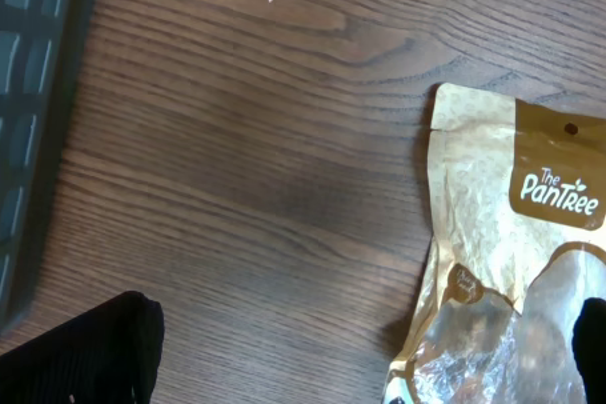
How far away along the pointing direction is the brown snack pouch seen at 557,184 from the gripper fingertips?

13.0 centimeters

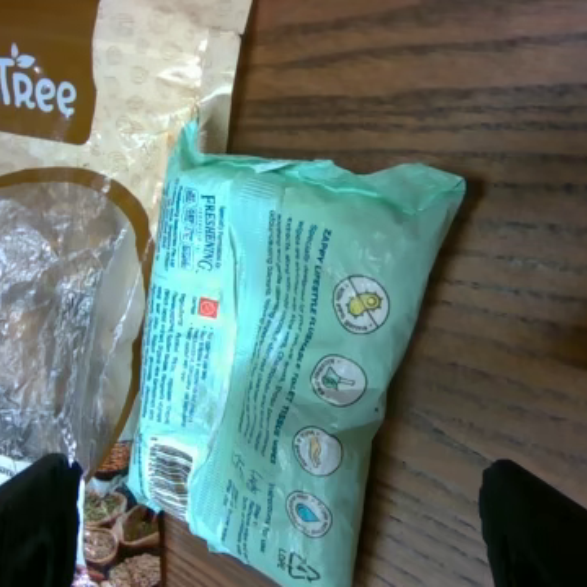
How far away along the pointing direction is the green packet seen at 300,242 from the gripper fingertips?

4.0 centimeters

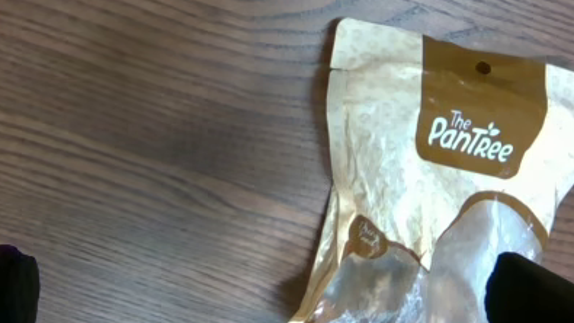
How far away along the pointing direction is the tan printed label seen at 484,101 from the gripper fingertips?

13.6 centimeters

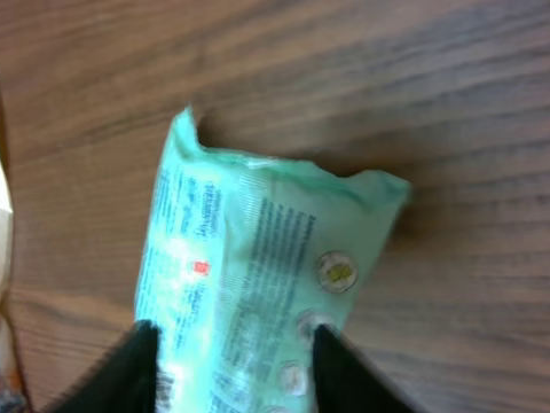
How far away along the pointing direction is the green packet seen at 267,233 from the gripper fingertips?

3.7 centimeters

